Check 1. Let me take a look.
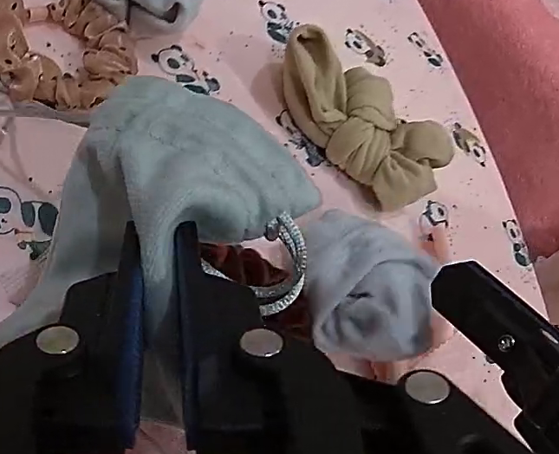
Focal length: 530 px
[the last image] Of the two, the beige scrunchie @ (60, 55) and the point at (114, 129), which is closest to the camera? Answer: The point at (114, 129).
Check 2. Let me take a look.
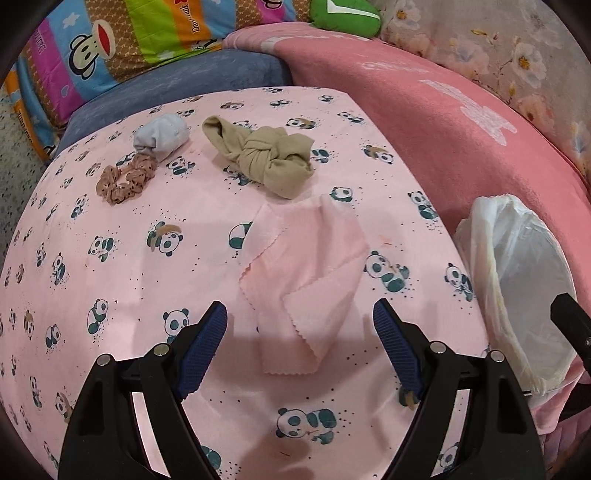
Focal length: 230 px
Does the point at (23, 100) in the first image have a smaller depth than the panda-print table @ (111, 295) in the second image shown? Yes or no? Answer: No.
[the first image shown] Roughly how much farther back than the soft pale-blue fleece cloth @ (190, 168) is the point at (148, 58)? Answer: 12.8cm.
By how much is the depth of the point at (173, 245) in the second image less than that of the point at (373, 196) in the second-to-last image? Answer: 12.8cm.
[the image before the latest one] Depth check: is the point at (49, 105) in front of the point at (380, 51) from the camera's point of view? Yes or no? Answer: Yes.
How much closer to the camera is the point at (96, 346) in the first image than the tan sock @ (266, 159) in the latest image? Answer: 8.6cm.
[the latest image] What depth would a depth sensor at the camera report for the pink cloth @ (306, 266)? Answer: 15.1cm.
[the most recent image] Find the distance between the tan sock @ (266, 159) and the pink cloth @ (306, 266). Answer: 8.7cm.
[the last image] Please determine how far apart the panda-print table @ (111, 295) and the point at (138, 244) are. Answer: 4.9cm.
